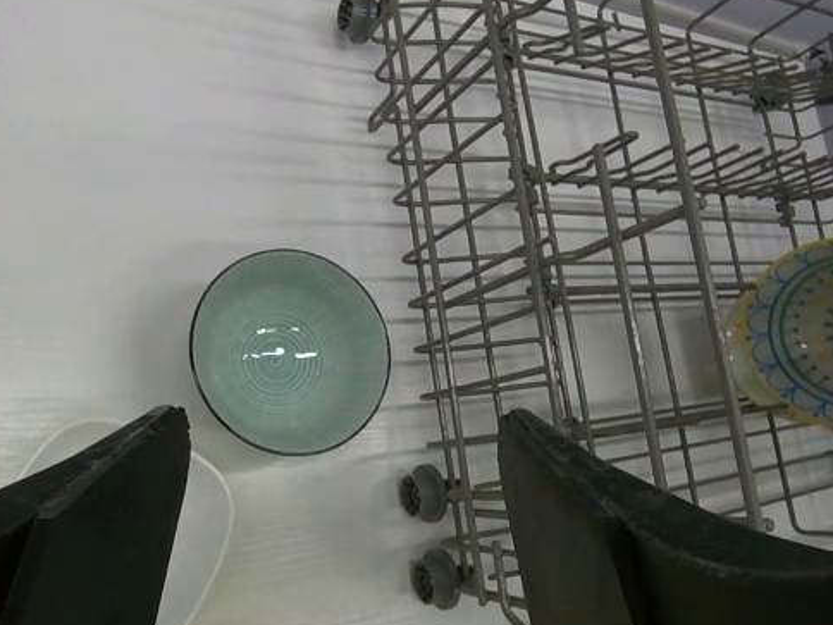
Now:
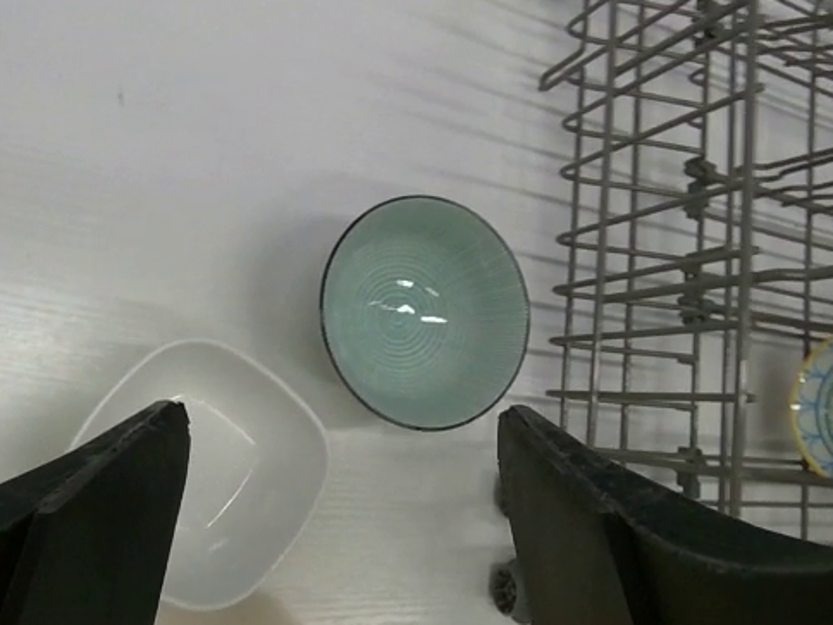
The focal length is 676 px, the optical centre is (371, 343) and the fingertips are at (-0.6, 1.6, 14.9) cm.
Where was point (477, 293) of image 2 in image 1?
[341, 323]
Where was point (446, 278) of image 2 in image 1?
[312, 315]
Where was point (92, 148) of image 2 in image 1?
out of view
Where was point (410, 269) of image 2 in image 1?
[277, 315]
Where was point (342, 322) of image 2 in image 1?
[223, 376]
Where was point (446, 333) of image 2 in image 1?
[322, 364]
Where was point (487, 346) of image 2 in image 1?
[358, 368]
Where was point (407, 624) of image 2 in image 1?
out of view
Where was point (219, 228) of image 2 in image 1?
[92, 315]
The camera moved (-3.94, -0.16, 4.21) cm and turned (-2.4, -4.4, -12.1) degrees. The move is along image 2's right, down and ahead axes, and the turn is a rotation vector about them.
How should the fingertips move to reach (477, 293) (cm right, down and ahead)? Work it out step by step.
In image 1: (341, 323)
Lens distortion: small
With the camera's turn undone = (341, 323) rotated by (2.4, 4.4, 12.1) degrees = (400, 294)
Parallax in x = 400 − 477 = -77 px
Pixels from centre = 400 − 371 = 29 px
Depth = (focal length × move right − pixels from centre × move ahead) / parallax = (676 × (-3.94) − 29 × 4.21) / (-77) = (-2663.44 − 122.09) / (-77) = -2785.53 / (-77) = 36.2 cm
Right of the camera = (x − centre x) × depth / focal length = (477 − 371) × 36.2 / 676 = 5.7 cm
Down from the camera = (y − centre y) × depth / focal length = (293 − 343) × 36.2 / 676 = -2.7 cm
Offset = (right, down, depth) − fingertips = (5.7, -2.7, 36.2) − (-0.6, 1.6, 14.9) = (6.3, -4.3, 21.3) cm
Would the fingertips close on that exact spot? no
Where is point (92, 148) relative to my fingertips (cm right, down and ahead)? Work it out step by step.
In image 1: out of view, so can't triangulate
Depth by eye ≈ 31.8 cm
Right of the camera ≈ -13.3 cm
Down from the camera ≈ -9.2 cm
Offset = (right, down, depth) − fingertips = (-13.3, -9.2, 31.8) − (-0.6, 1.6, 14.9) = (-12.7, -10.8, 16.9) cm
Would the fingertips close on that exact spot? no
